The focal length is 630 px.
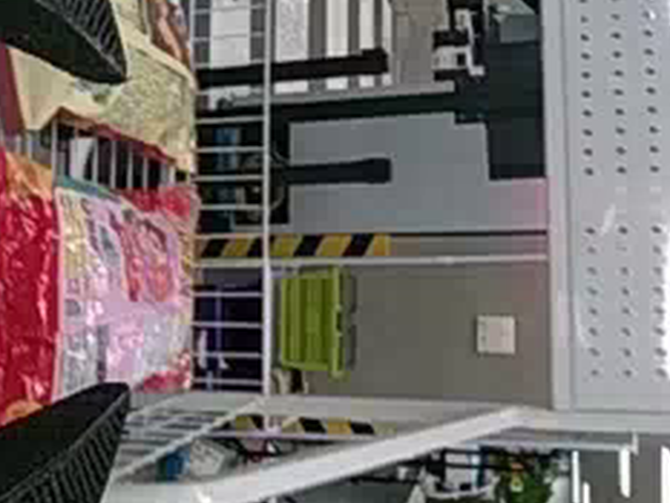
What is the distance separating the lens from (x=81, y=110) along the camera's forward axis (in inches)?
16.04

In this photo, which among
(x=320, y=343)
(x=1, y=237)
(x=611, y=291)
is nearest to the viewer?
(x=1, y=237)

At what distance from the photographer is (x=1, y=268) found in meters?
0.362

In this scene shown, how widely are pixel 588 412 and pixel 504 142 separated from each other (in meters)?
1.077

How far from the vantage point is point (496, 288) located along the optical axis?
2105 millimetres

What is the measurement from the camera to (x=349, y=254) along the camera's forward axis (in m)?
2.255

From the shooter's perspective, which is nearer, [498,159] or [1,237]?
[1,237]

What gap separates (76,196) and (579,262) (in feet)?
1.253

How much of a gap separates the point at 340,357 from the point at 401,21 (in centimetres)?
555.7

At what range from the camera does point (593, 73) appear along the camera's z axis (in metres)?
0.515

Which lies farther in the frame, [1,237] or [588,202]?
[588,202]

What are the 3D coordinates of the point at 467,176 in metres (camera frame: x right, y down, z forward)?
(0.464, -0.262, 2.154)

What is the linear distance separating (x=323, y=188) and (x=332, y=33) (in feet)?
8.736

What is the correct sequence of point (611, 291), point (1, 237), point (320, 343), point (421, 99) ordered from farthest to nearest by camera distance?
point (320, 343), point (421, 99), point (611, 291), point (1, 237)

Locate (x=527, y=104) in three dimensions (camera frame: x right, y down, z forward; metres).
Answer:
(0.440, -0.335, 1.388)

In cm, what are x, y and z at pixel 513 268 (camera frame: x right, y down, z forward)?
(60.7, 5.8, 209.1)

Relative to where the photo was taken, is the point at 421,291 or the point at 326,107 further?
the point at 421,291

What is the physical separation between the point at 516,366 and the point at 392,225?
644 millimetres

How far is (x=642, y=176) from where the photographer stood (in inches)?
19.59

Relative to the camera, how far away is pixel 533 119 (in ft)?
4.735

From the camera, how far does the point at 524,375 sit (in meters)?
2.068

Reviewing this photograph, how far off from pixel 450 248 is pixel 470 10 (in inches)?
323.57

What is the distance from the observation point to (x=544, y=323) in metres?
2.053
